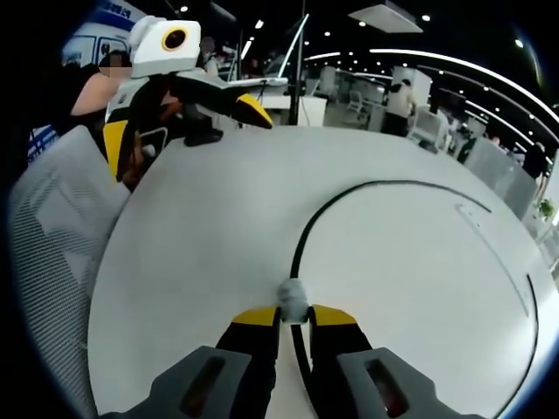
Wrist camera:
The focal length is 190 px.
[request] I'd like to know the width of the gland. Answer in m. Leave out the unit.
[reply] 0.019
